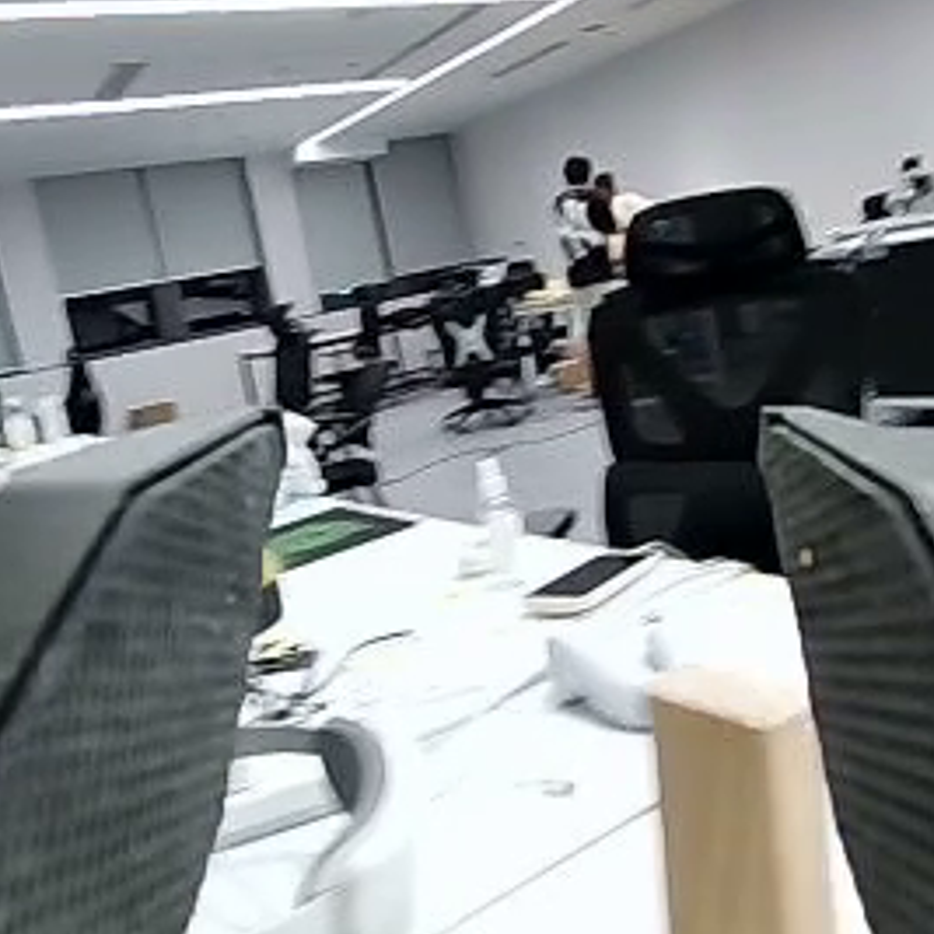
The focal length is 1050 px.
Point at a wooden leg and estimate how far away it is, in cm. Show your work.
Pixel: (739, 757)
Opposite edges: (671, 907), (831, 895)
Apparent size = √((831 - 671)² + (907 - 895)²) = 160 px
True size ≈ 3.1 cm
Distance = focal length × true size / apparent size = 1050 × 3.1 / 160 = 20.3 cm
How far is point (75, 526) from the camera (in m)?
0.071
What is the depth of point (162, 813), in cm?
7.5
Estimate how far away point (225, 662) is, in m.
0.086
